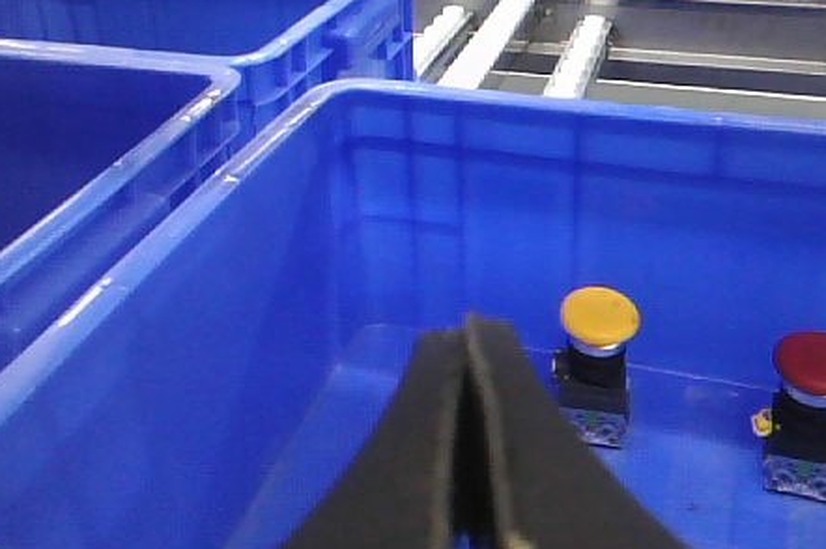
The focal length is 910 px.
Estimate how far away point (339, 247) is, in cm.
50.2
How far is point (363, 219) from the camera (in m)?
0.51
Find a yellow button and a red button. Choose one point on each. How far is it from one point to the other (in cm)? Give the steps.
Yellow button: pixel (600, 318), depth ≈ 43.3 cm
Red button: pixel (817, 361), depth ≈ 40.3 cm
Gap in the image plane ≈ 9.1 cm
Depth gap = 43.3 - 40.3 = 3.0 cm
Straight-line distance = sqrt(gap in the image plane^2 + depth gap^2) = sqrt(9.1^2 + 3.0^2) = 9.6 cm
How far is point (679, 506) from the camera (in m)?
0.43
